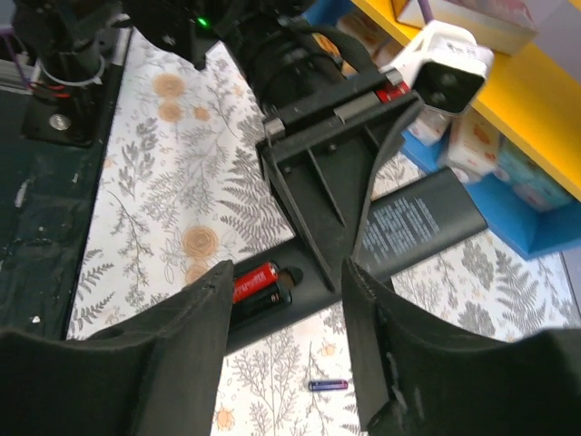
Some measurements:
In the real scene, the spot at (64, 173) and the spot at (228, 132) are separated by 8 in, point to point.
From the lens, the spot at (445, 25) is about 9 in away.
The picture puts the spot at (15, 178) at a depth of 14 in.
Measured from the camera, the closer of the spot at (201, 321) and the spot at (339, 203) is the spot at (201, 321).
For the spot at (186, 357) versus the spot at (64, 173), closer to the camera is the spot at (186, 357).
